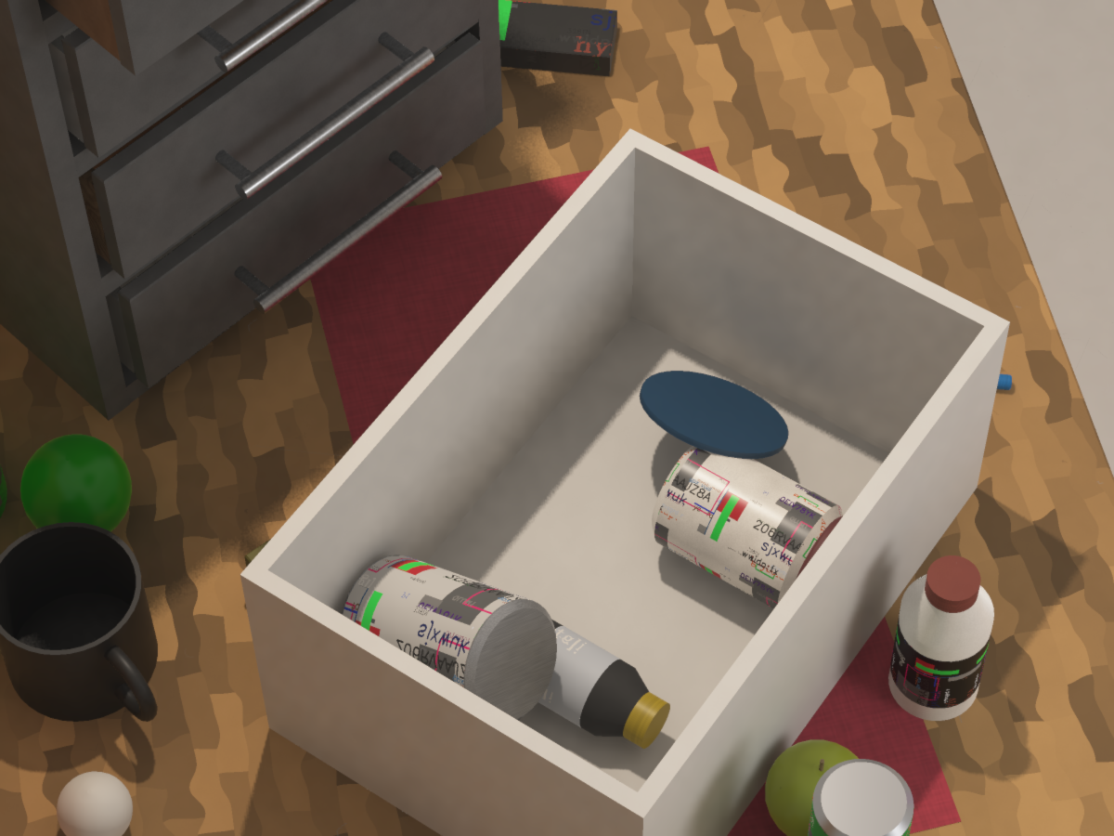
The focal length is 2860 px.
Distance, the spot at pixel x=317, y=704 to the coaster at x=714, y=414? In m, please. Leave out the unit. Answer: 0.31
how far apart the mug at x=72, y=609 and the spot at pixel x=703, y=343
In m, please. Leave out the unit. Answer: 0.43
Give me the range from the camera to the coaster at x=714, y=414. In m, please. Leave out the unit. Answer: 1.73
